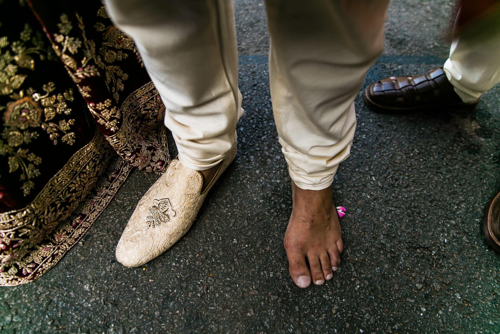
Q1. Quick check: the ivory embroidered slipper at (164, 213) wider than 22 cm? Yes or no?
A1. no

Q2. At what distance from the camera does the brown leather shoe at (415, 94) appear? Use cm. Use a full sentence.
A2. Seen from the camera, the brown leather shoe at (415, 94) lies at a depth of 72.3 cm.

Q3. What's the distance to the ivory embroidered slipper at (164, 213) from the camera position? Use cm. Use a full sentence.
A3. The range from the camera to the ivory embroidered slipper at (164, 213) is 55.6 cm.

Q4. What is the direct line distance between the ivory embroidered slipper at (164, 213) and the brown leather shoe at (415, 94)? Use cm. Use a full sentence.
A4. The straight-line distance between the ivory embroidered slipper at (164, 213) and the brown leather shoe at (415, 94) is 56.9 cm.

